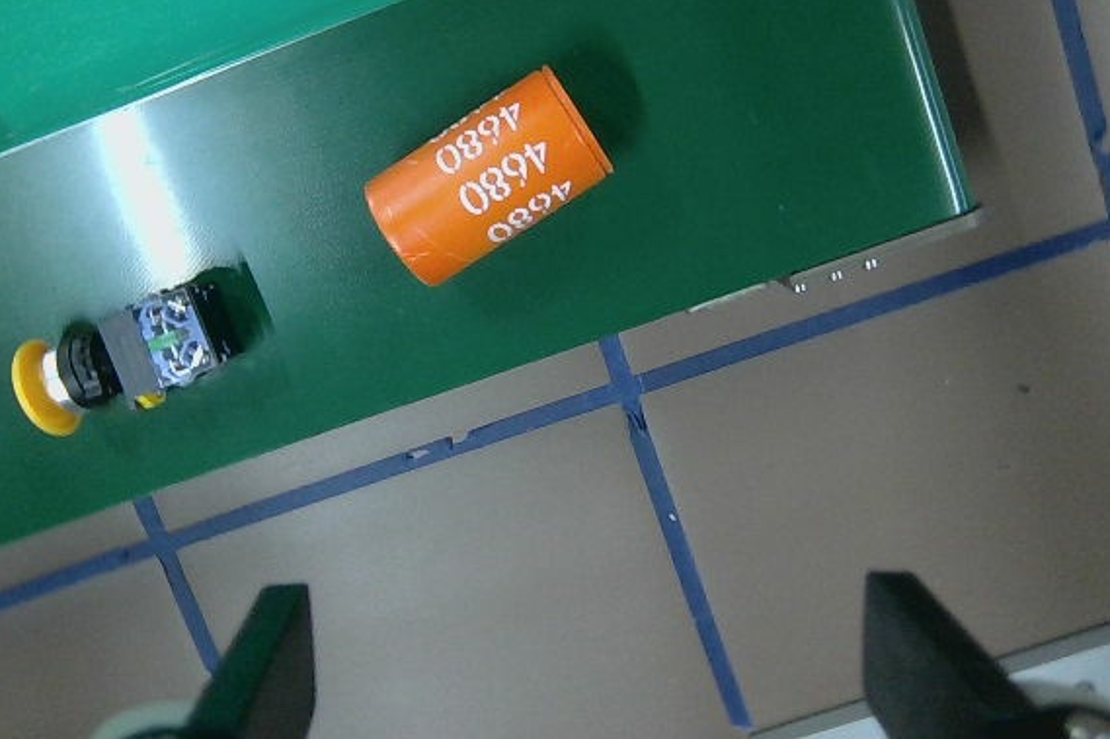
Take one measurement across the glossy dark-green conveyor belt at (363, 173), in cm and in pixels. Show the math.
Real span ≈ 14.5 cm
Opposite edges: (317, 36), (438, 391)
Span in the image = √((438 − 317)² + (391 − 36)²) = 375 px
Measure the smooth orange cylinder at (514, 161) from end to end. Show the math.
Real span ≈ 8.1 cm
Opposite edges: (391, 243), (581, 117)
Span in the image = √((581 − 391)² + (243 − 117)²) = 228 px
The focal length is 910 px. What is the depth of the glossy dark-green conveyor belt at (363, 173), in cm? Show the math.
Distance from the camera = focal length × real span ÷ span in the image = 910 × 14.5 ÷ 375 = 35.2 cm
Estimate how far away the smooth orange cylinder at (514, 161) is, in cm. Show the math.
Distance from the camera = focal length × real span ÷ span in the image = 910 × 8.1 ÷ 228 = 32.3 cm
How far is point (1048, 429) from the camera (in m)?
0.43
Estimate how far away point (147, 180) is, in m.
0.36
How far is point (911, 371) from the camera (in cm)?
42.5
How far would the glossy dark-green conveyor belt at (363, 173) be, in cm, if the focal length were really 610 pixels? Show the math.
Distance from the camera = focal length × real span ÷ span in the image = 610 × 14.5 ÷ 375 = 23.6 cm
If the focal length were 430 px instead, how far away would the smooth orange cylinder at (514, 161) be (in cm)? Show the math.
Distance from the camera = focal length × real span ÷ span in the image = 430 × 8.1 ÷ 228 = 15.3 cm
